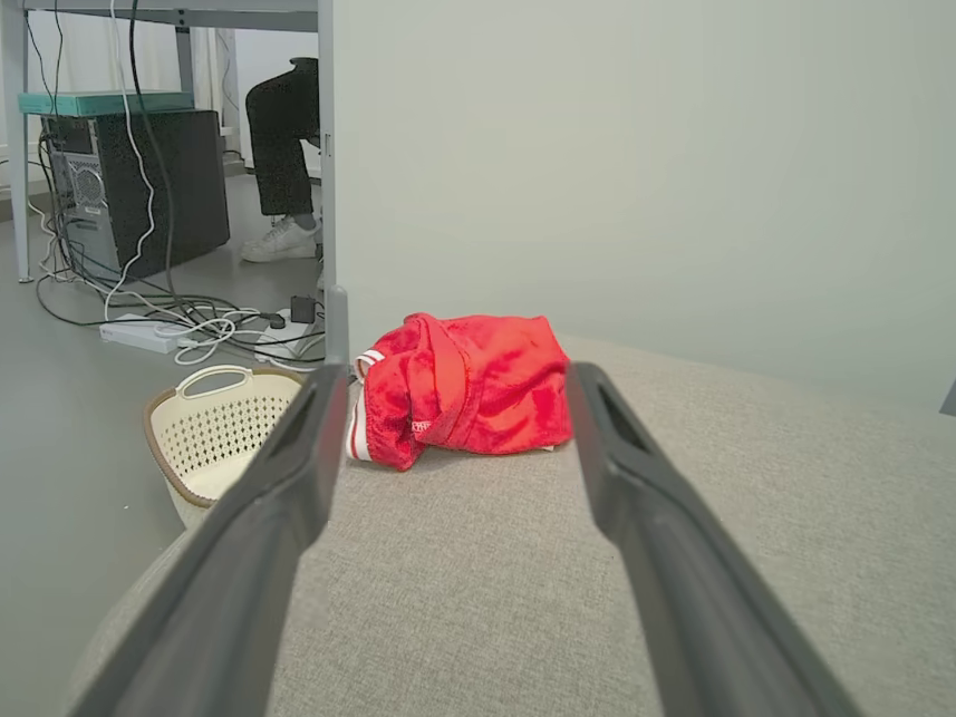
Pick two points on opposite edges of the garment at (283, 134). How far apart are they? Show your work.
True size ≈ 44.5 cm
Edges: (281, 74), (286, 215)
Apparent size = √((286 - 281)² + (215 - 74)²) = 141 px
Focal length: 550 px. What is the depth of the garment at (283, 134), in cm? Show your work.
Depth = focal length · true size / apparent size = 550 · 44.5 / 141 = 173.6 cm
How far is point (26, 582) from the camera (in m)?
0.674
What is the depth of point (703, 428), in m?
0.416
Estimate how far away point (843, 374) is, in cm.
77.1
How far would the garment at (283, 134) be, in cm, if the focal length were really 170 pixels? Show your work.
Depth = focal length · true size / apparent size = 170 · 44.5 / 141 = 53.7 cm
